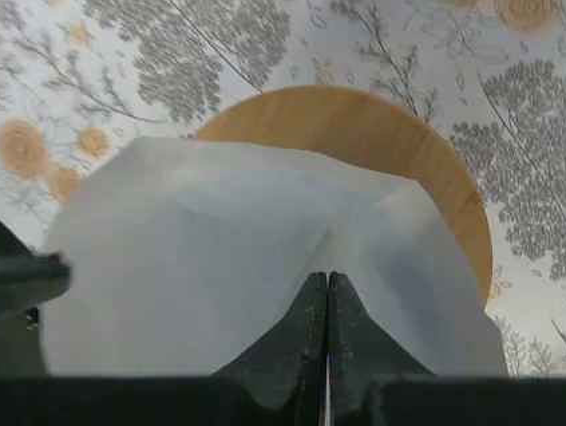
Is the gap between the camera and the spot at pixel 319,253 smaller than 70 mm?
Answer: no
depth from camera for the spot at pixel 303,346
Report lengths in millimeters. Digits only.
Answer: 90
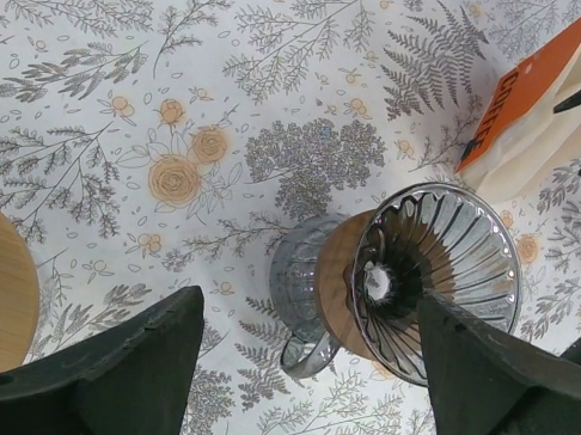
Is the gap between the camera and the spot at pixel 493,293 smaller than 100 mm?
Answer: no
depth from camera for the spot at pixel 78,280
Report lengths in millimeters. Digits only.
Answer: 343
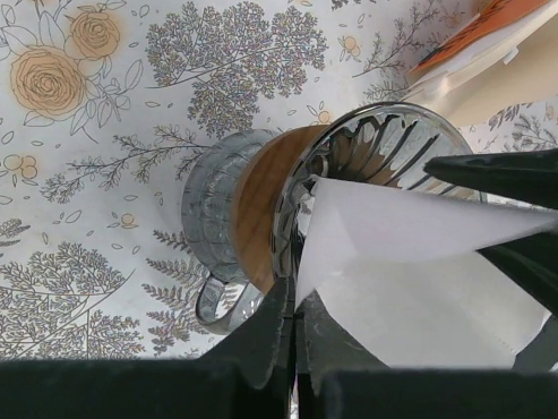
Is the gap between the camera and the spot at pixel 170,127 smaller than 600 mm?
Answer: yes
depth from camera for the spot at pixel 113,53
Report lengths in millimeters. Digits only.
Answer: 282
